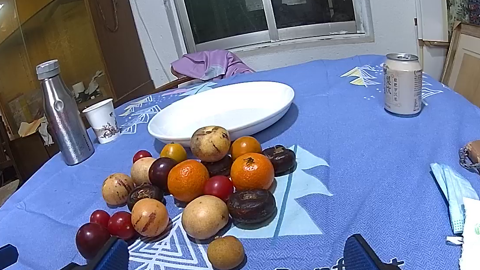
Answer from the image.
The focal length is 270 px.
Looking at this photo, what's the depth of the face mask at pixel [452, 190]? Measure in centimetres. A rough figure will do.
roughly 18 cm

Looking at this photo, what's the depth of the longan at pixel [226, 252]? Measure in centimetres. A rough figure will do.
roughly 19 cm

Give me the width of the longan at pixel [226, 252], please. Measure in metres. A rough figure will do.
roughly 0.03 m

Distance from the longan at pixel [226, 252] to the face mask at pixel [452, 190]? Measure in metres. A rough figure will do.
roughly 0.21 m

